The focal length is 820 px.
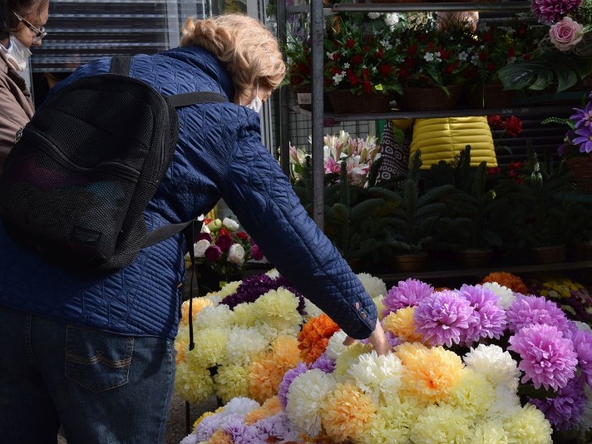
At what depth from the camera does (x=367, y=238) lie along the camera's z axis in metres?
3.81

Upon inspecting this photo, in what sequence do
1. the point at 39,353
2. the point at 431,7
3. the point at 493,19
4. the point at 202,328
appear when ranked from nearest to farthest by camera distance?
1. the point at 39,353
2. the point at 202,328
3. the point at 431,7
4. the point at 493,19

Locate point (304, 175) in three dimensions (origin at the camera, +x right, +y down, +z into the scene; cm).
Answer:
(5, -25, 432)

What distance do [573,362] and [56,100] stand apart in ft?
4.45

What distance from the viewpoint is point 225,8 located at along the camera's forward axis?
19.3 ft

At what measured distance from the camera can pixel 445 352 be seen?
6.66ft

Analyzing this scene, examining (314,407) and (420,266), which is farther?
(420,266)

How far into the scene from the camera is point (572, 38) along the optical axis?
3.17 m

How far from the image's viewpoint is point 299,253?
5.58ft

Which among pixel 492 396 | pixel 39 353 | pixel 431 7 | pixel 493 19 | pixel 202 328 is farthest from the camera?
pixel 493 19

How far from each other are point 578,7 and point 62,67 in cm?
337

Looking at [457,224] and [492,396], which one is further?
[457,224]

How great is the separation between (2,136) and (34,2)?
0.40 meters

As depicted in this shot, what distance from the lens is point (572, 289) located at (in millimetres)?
3658

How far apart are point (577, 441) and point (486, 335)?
0.39 metres

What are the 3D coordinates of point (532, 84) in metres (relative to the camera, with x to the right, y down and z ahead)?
(1.01, -0.59, 3.48)

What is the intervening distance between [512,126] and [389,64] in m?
1.82

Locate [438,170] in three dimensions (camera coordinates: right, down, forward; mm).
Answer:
(727, -261, 4149)

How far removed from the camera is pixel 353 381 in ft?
6.63

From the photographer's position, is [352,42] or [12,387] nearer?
[12,387]

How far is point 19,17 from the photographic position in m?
2.22

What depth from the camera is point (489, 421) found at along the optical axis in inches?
76.5

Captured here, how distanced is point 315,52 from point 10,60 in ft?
4.88
